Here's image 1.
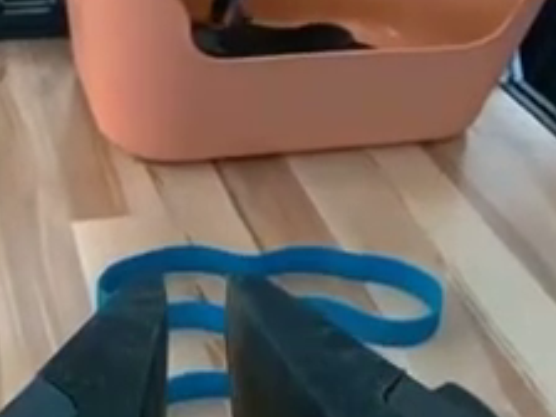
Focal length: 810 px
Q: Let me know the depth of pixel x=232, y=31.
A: 55.1cm
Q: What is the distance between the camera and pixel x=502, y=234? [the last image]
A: 45.3cm
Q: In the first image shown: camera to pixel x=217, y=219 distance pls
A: 42.4cm
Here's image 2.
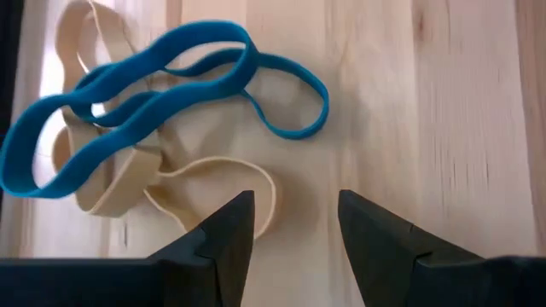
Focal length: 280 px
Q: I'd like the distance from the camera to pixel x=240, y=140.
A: 15.5cm
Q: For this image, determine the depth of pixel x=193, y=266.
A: 4.5cm
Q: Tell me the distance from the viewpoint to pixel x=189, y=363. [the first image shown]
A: 34.6cm
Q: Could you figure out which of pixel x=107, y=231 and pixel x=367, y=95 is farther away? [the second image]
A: Pixel x=107, y=231
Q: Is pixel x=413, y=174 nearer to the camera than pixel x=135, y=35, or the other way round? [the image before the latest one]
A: Pixel x=135, y=35
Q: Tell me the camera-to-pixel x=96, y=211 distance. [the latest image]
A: 14.0cm
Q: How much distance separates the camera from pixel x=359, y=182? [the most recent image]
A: 13.7cm
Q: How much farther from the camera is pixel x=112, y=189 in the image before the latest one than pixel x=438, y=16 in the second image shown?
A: 29.5cm
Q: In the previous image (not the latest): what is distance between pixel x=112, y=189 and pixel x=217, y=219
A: 6.0cm
